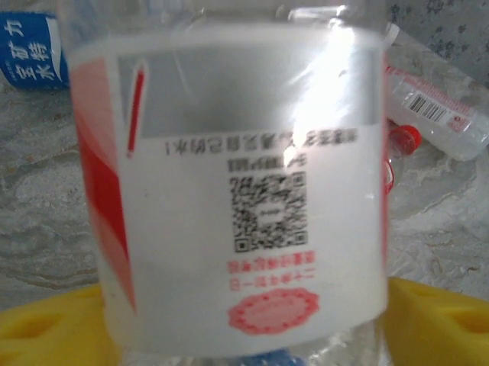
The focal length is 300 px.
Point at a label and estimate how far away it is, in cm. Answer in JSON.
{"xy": [237, 245], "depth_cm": 5.7}
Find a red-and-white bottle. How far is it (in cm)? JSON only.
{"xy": [405, 137], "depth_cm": 30.7}
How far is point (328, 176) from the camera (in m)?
0.060
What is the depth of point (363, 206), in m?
0.066
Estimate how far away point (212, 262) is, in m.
0.057
